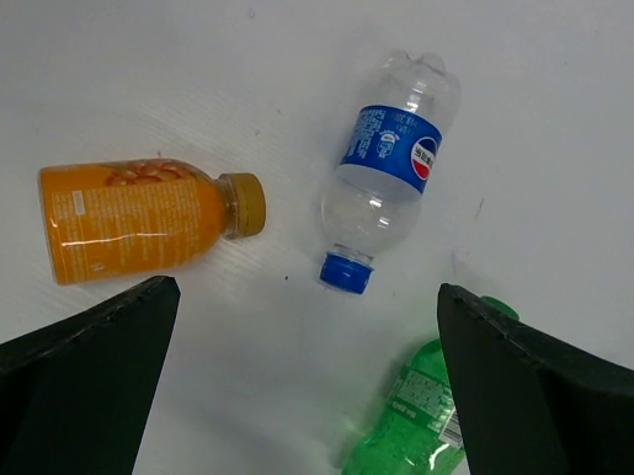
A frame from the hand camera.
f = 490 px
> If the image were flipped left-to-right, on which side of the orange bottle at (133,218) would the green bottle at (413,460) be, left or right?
left
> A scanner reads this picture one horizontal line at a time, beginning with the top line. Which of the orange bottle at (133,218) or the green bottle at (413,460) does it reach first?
the orange bottle
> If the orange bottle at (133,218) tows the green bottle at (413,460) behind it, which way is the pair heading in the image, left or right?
left
